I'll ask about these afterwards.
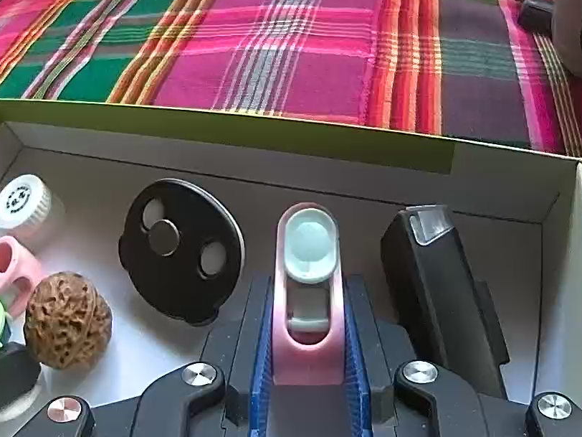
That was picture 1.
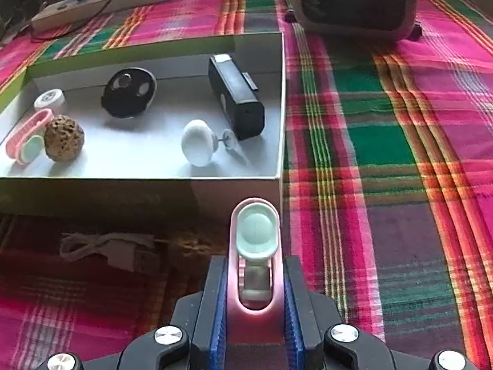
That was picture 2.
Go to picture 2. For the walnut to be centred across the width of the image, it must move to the right.
